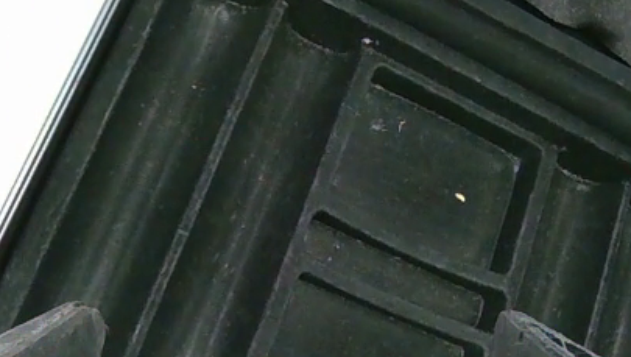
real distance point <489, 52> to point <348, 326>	139 mm.
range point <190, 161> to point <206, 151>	8 mm.
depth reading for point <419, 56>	311 mm.
